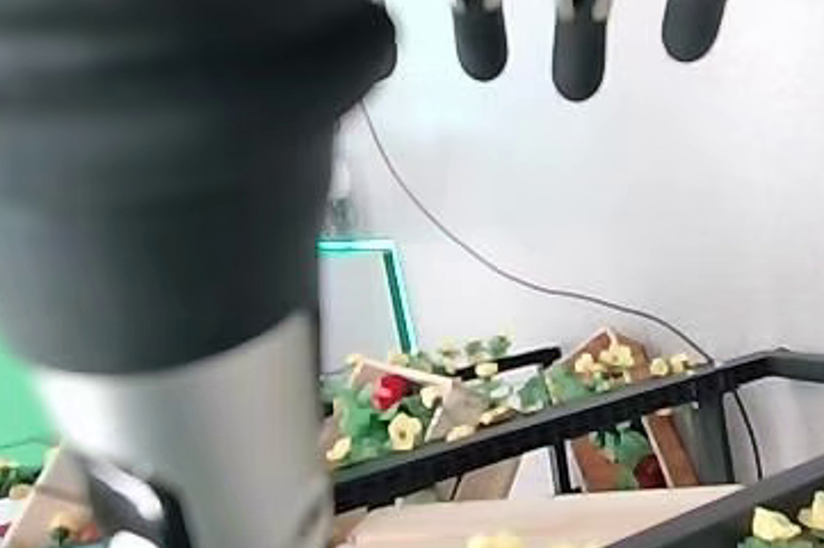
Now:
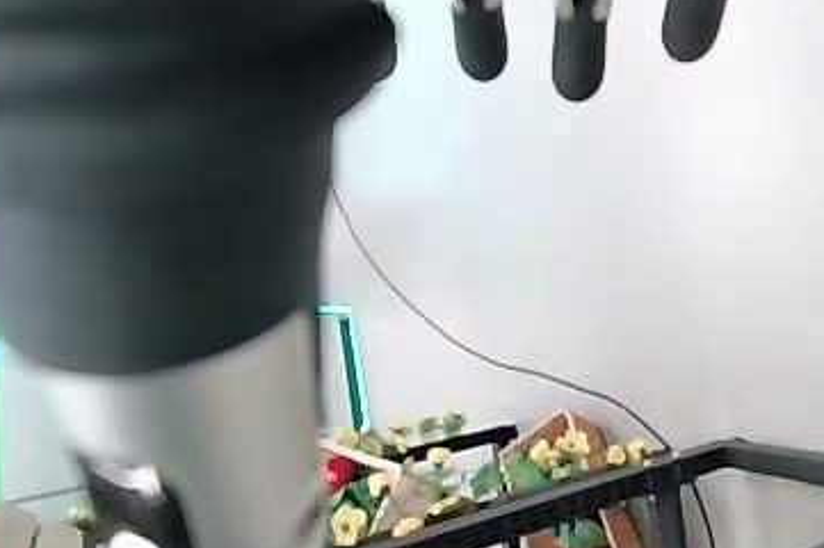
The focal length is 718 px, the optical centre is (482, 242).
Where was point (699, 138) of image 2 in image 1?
[743, 47]
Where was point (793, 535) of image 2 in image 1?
out of view
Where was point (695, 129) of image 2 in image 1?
[738, 37]
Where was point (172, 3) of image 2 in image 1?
on the gripper
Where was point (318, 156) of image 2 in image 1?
on the gripper
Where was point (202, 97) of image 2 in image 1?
on the gripper
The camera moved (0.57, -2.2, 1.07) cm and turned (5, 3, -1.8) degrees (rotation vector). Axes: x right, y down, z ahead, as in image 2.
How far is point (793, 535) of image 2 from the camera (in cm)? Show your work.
In image 1: out of view, so can't triangulate
Depth ~ 92.9 cm
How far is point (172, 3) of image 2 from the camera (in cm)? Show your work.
In image 1: it moves with the camera, so can't triangulate
Depth ~ 5.7 cm
